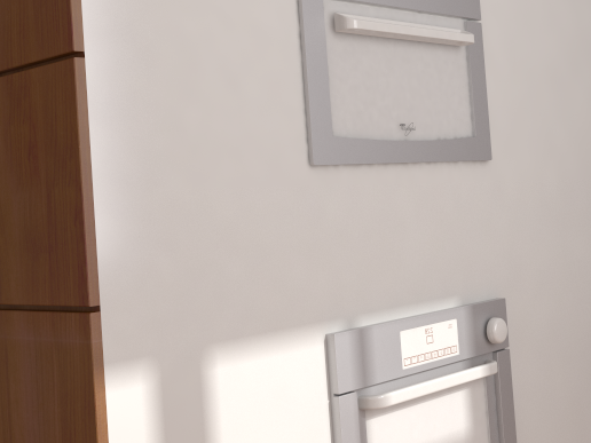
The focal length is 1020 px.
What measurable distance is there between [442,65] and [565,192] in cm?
60

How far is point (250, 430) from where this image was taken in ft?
6.00

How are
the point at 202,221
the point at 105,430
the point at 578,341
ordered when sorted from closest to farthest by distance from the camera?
the point at 105,430 < the point at 202,221 < the point at 578,341

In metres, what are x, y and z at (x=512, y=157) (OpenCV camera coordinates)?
(0.53, -0.16, 2.47)

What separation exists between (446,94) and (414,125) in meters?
0.14

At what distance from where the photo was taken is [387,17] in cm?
214

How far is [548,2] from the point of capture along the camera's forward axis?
2.63m

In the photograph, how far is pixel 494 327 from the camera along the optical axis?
2.30 meters

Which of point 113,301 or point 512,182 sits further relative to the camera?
point 512,182

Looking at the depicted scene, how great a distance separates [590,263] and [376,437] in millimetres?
973

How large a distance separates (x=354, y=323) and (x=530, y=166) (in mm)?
764

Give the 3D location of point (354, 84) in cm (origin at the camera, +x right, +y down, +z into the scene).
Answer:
(12, -28, 205)

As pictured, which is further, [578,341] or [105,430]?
[578,341]

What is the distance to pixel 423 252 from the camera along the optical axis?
2.20 meters

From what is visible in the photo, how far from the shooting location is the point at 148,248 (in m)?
1.69

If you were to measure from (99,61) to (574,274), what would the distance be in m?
1.52

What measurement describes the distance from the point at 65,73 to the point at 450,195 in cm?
99

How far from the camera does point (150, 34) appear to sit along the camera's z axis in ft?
5.59

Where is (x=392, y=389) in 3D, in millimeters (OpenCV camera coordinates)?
(199, 344, 2094)

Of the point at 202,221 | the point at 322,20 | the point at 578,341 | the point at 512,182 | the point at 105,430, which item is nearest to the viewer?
the point at 105,430

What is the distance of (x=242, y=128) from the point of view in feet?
6.04

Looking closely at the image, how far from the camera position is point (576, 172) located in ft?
8.83
